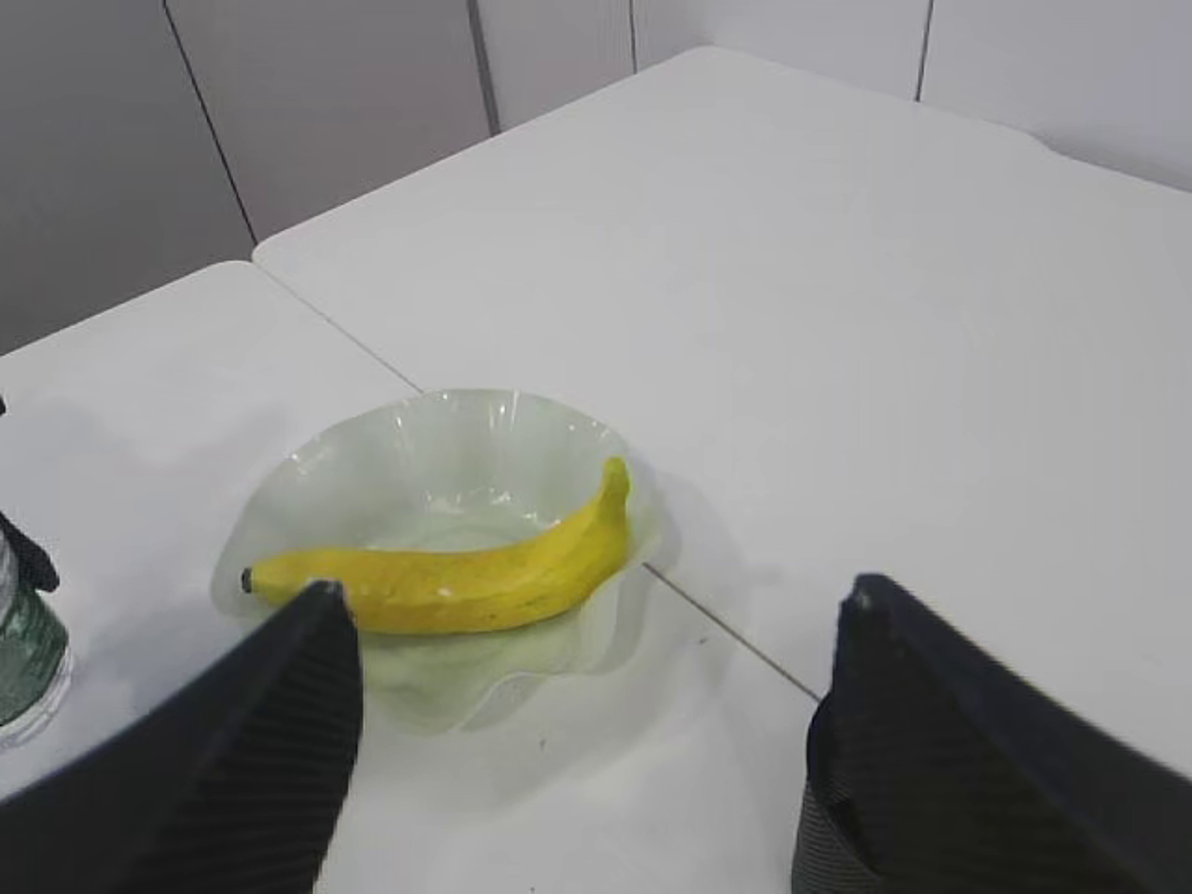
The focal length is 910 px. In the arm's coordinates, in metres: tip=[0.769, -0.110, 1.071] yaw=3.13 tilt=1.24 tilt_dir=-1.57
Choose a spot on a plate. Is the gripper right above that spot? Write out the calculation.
Plate: pixel (449, 470)
Where the gripper would land: below the picture
Gap right in the picture ≈ -0.091 m
Gap up in the picture ≈ 0.298 m
Picture right, in the arm's axes = (cos(yaw), sin(yaw)) = (cos(3.13), sin(3.13)) = (-1.000, 0.012)
Picture up, in the arm's axes = (-sin(yaw), cos(yaw)) = (-0.012, -1.000)
Move = gap right × picture right + gap up × picture up = -0.091 × (-1.000, 0.012) + 0.298 × (-0.012, -1.000) = (0.087, -0.299) m
New position = tip + move = (0.769, -0.110) + (0.087, -0.299) = (0.856, -0.409) m
Distance to move = √(0.087² + (-0.299)²) = 0.311 m
Lined up (within 0.02 m)? 0.311 ≥ 0.02, so no
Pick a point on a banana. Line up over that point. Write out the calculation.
Banana: pixel (528, 582)
Where the gripper would land: below the picture
Gap right in the picture ≈ -0.039 m
Gap up in the picture ≈ 0.196 m
Picture right, in the arm's axes = (cos(yaw), sin(yaw)) = (cos(3.13), sin(3.13)) = (-1.000, 0.012)
Picture up, in the arm's axes = (-sin(yaw), cos(yaw)) = (-0.012, -1.000)
Move = gap right × picture right + gap up × picture up = -0.039 × (-1.000, 0.012) + 0.196 × (-0.012, -1.000) = (0.037, -0.196) m
New position = tip + move = (0.769, -0.110) + (0.037, -0.196) = (0.806, -0.306) m
Distance to move = √(0.037² + (-0.196)²) = 0.199 m
Lined up to begin with (within 0.02 m)? 0.199 ≥ 0.02, so no
